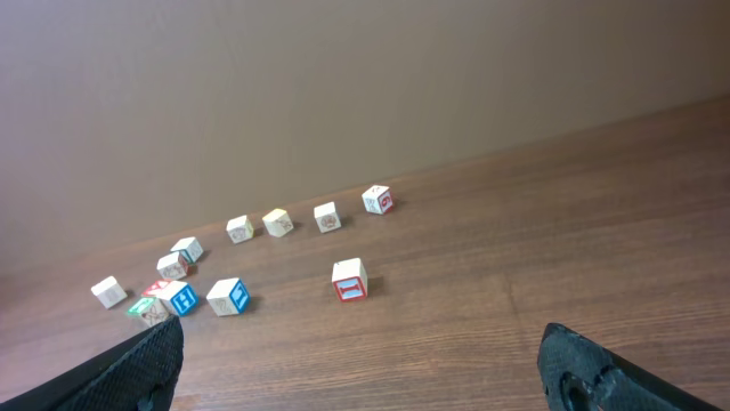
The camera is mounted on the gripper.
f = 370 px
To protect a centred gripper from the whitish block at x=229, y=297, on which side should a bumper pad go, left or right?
Left.
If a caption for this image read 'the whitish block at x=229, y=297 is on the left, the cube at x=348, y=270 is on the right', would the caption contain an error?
No.
